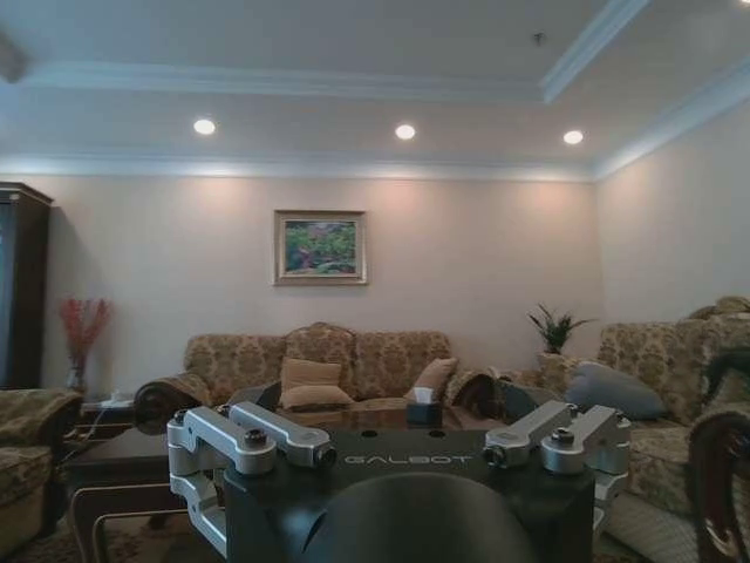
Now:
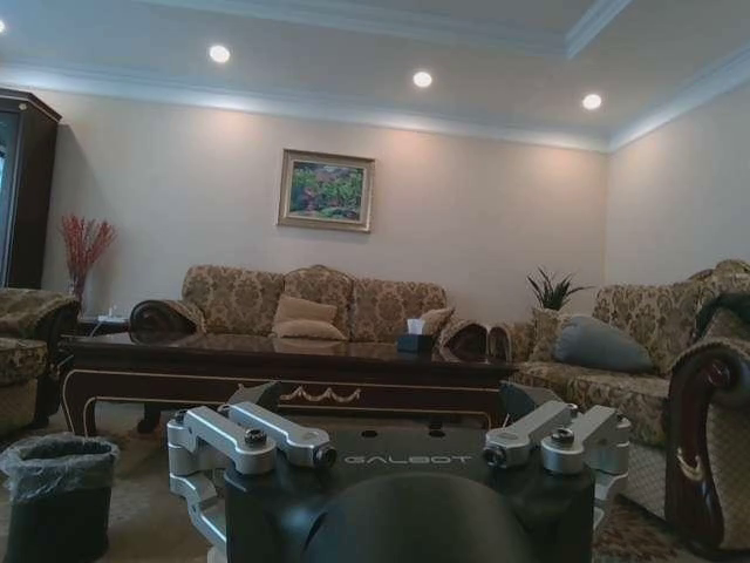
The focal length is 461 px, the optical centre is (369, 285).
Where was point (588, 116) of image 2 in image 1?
[571, 150]
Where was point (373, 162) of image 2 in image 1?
[364, 214]
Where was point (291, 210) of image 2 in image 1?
[286, 270]
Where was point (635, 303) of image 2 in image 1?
[640, 343]
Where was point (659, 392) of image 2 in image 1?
[678, 454]
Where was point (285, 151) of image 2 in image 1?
[276, 212]
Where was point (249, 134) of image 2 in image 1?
[239, 198]
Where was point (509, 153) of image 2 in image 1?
[497, 192]
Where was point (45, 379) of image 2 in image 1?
[50, 485]
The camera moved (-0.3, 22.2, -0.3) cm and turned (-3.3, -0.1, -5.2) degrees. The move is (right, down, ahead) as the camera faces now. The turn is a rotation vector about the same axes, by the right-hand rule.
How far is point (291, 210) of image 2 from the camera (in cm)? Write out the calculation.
In image 1: (286, 270)
Lens distortion: small
With the camera's turn undone = (286, 270) rotated by (3.3, 0.1, 5.2) degrees = (289, 236)
Parallax in y = 236 − 210 = 26 px
Pixels from centre = 236 − 285 = -49 px
Depth = (focal length × move down − pixels from centre × move ahead) / parallax = (461 × 22.2 − (-49) × (-0.3)) / 26 = (10234.2 − 14.7) / 26 = 10219.5 / 26 = 393.1 cm
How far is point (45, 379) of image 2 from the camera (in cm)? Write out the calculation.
In image 1: (50, 485)
Lens distortion: small
With the camera's turn undone = (50, 485) rotated by (3.3, 0.1, 5.2) degrees = (43, 425)
Parallax in y = 425 − 379 = 46 px
Pixels from centre = 425 − 285 = 140 px
Depth = (focal length × move down − pixels from centre × move ahead) / parallax = (461 × 22.2 − 140 × (-0.3)) / 46 = (10234.2 − (-42)) / 46 = 10276.2 / 46 = 223.4 cm
